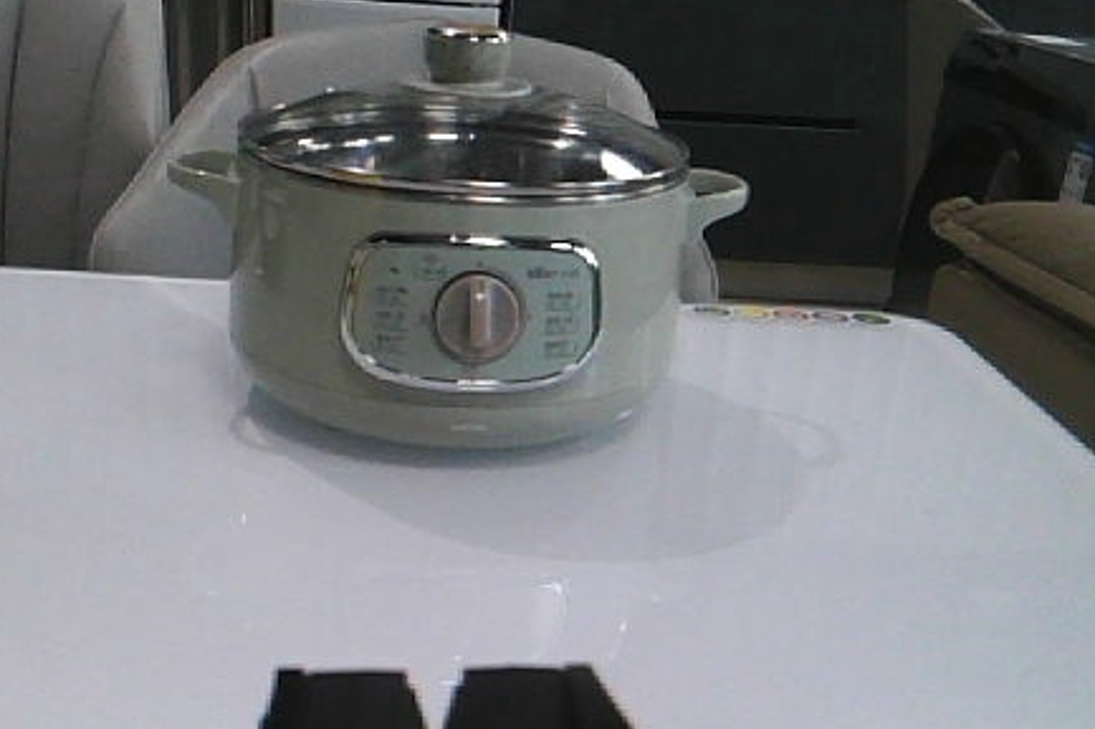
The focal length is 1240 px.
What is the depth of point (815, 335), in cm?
84.5
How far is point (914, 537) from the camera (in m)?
0.577
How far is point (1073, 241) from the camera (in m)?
1.454
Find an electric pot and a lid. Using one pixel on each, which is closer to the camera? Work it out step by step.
Electric pot: at (466, 244), depth: about 55.9 cm
Lid: at (471, 99), depth: about 63.5 cm
Depths: 55.9 < 63.5
Answer: electric pot
